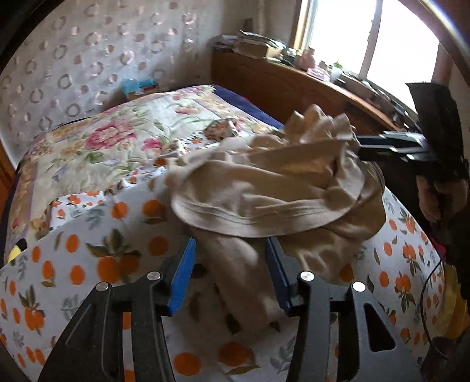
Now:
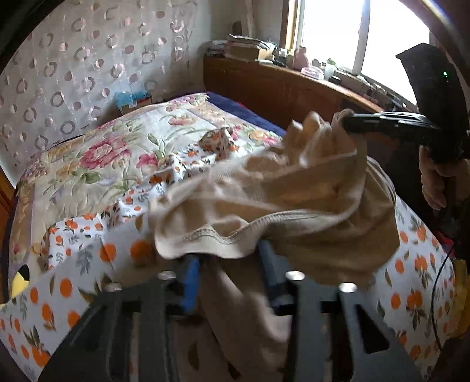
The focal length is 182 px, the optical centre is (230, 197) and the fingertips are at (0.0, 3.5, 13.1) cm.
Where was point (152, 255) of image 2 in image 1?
[162, 214]
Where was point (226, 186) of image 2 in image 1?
[236, 154]
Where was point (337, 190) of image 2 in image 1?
[332, 169]
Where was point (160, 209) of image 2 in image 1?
[180, 169]
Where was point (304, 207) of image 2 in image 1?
[302, 179]
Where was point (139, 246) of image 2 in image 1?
[151, 205]
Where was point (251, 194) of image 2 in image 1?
[256, 163]
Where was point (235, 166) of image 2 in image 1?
[244, 141]
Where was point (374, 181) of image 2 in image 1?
[367, 171]
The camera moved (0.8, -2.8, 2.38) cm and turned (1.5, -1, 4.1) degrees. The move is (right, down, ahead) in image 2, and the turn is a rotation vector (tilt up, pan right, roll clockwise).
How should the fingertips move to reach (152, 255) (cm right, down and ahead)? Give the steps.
Match in image 1: (162, 214)
Lens distortion: too large to triangulate
Depth ≈ 14.5 cm
Right of the camera ≈ -7.0 cm
Down from the camera ≈ 5.1 cm
From the fingertips = (right, down, depth) − fingertips = (-7.0, 5.1, 14.5) − (0.0, 3.5, 13.1) = (-7.0, 1.6, 1.4) cm
Would closing now pinch that exact spot? no
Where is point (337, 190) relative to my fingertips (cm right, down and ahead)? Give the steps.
Match in image 1: (332, 169)
Lens distortion: too large to triangulate
Depth ≈ 14.1 cm
Right of the camera ≈ 9.4 cm
Down from the camera ≈ -0.6 cm
From the fingertips = (right, down, depth) − fingertips = (9.4, -0.6, 14.1) − (0.0, 3.5, 13.1) = (9.4, -4.1, 1.0) cm
Would closing now pinch that exact spot? no
